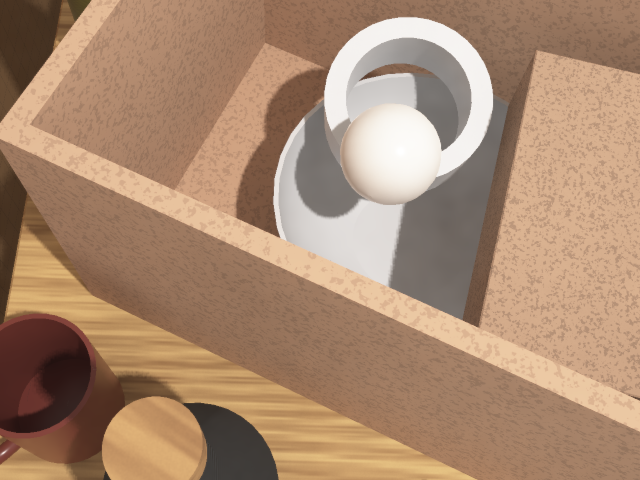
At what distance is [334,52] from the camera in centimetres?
63.7

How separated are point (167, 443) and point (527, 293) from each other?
0.23 m

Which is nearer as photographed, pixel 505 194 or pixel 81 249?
pixel 505 194

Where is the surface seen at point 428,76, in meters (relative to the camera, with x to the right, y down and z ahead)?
(0.074, -0.112, 0.559)

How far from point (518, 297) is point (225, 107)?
31.4cm

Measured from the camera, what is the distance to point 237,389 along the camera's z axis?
1.827ft

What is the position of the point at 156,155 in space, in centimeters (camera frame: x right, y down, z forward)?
(-10.9, -5.6, 54.7)

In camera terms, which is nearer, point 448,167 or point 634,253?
point 634,253

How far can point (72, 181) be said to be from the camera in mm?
383

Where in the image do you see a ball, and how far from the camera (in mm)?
(390, 154), 432 mm

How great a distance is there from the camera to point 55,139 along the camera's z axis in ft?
1.24

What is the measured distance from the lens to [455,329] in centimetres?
35.0

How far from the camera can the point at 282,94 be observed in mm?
649

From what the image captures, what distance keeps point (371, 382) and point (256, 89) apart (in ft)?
0.95

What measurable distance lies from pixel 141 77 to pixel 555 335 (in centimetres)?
27.0

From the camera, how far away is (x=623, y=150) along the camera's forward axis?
0.44 metres

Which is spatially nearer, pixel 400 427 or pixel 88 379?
pixel 400 427

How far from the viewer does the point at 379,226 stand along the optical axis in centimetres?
57.5
